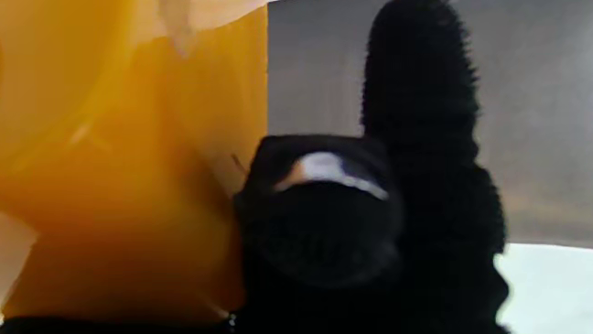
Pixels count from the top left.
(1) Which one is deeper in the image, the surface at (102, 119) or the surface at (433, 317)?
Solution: surface at (433, 317)
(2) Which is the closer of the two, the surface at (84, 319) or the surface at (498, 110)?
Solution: surface at (84, 319)
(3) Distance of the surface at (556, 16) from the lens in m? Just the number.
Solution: 0.361
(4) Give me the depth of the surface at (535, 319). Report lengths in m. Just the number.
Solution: 0.379
